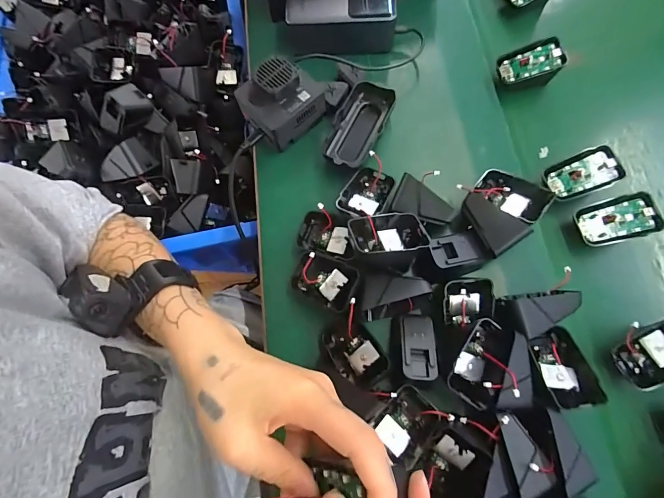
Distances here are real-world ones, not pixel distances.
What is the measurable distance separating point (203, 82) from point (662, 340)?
0.556 metres

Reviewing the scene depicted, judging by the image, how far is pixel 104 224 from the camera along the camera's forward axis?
30.8cm

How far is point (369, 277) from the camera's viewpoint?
33.1 centimetres

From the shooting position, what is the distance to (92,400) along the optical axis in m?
0.200

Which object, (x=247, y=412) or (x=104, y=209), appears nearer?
(x=247, y=412)

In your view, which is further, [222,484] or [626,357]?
[626,357]

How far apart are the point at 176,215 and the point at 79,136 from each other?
0.186 meters

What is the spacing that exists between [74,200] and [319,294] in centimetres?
22.3

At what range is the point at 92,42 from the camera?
0.464 metres

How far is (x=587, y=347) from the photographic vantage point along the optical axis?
358mm

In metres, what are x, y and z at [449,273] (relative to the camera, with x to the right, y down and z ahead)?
(0.111, 0.023, 0.333)

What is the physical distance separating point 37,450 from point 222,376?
90 mm

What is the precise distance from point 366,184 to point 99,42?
0.411 m

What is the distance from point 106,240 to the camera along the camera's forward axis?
30.0 centimetres

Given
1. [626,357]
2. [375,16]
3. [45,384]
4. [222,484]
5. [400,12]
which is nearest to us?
[45,384]

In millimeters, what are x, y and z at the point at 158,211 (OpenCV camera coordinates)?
(-214, -46, 436)

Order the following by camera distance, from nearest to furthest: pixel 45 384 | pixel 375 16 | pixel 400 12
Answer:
pixel 45 384 → pixel 375 16 → pixel 400 12

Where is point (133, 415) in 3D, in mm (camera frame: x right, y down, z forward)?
(-127, 107, 227)

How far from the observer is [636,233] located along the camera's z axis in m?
0.350

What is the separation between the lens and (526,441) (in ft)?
0.925

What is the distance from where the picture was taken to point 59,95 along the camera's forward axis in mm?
512

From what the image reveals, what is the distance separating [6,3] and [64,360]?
0.670 meters

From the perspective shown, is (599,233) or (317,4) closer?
(599,233)
